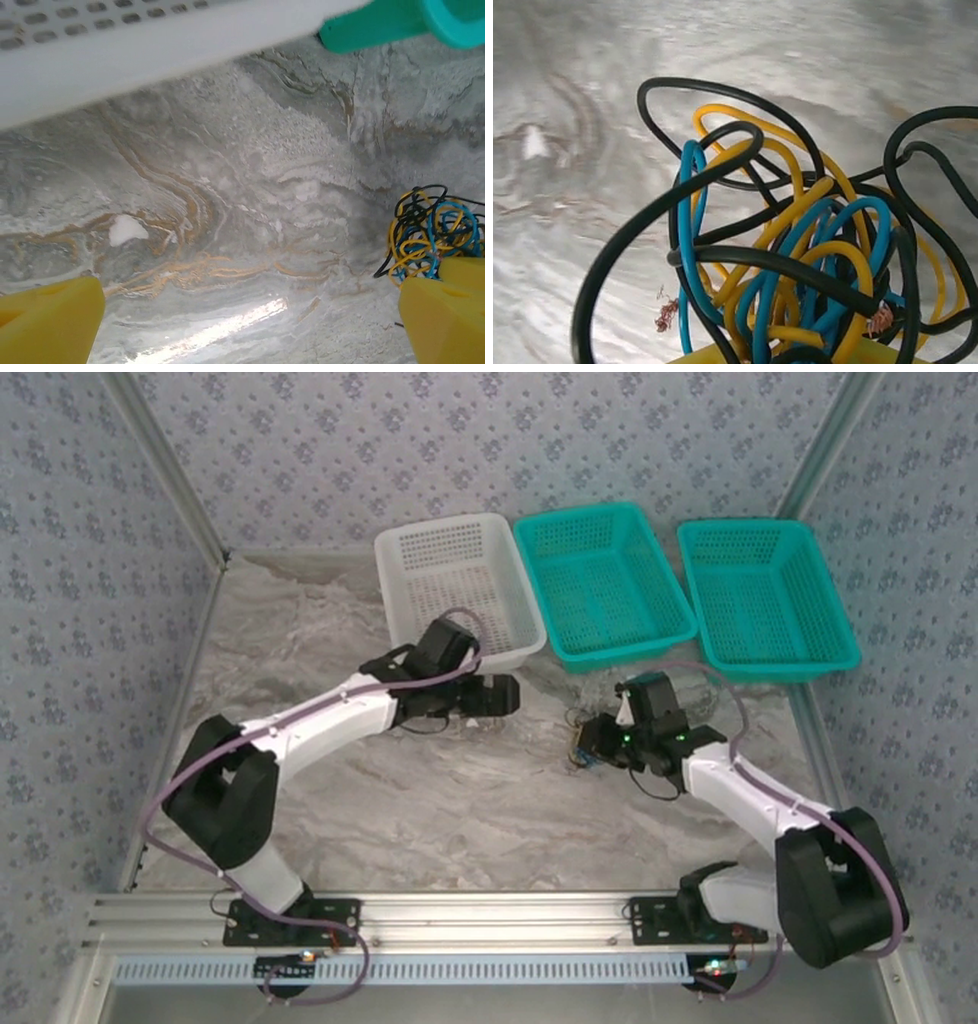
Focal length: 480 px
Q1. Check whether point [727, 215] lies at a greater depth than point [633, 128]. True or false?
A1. false

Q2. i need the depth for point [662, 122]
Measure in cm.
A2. 19.8

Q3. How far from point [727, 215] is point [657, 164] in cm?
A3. 4.2

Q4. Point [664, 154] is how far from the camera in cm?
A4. 19.8

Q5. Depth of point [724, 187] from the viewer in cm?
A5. 17.9

